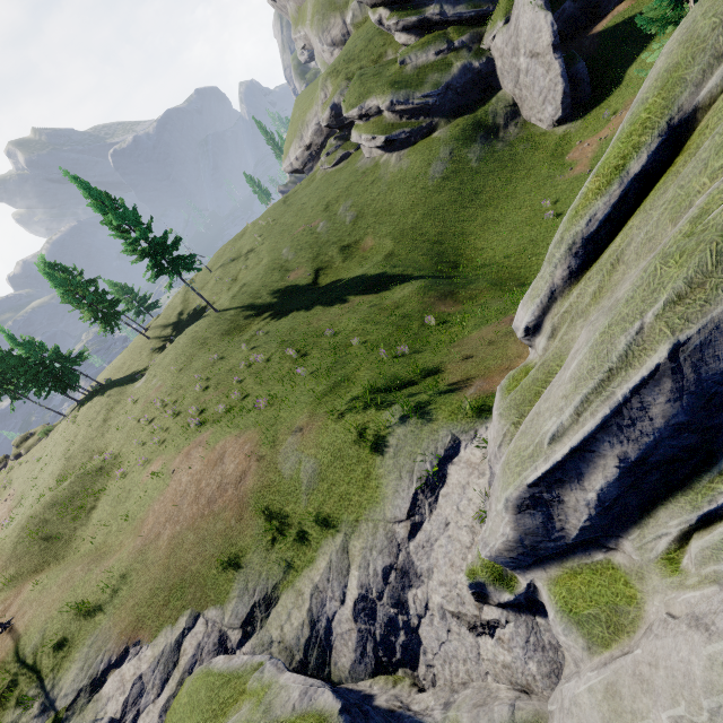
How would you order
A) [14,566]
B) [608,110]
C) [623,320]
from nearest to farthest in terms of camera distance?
[623,320], [14,566], [608,110]

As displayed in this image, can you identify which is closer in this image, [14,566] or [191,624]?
[191,624]

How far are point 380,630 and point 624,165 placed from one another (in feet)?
39.5

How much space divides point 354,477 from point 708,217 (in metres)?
11.0

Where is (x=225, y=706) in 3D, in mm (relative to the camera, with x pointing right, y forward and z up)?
(-3586, 9523, -9092)

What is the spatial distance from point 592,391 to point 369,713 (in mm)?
8231

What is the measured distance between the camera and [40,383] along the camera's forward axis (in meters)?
40.2

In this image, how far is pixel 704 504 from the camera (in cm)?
410

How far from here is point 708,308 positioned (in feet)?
10.4

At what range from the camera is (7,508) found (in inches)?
1497

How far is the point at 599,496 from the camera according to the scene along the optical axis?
15.3 ft

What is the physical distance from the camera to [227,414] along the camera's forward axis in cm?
2136

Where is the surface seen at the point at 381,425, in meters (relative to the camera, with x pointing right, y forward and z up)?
(0.68, 12.44, -2.20)

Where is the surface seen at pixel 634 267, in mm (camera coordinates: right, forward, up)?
(3204, 4246, 1108)

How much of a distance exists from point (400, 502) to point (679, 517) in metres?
7.44

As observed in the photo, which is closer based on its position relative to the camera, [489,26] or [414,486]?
[414,486]

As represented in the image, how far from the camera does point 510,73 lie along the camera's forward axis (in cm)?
3020

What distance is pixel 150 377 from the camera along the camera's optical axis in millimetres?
33375

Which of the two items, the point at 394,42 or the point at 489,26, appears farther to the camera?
the point at 394,42

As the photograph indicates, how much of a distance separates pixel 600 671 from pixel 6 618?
2599 cm

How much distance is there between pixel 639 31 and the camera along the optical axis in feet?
83.2

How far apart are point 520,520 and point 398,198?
3332cm

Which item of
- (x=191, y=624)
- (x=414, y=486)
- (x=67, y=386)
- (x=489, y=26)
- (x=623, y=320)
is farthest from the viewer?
(x=67, y=386)
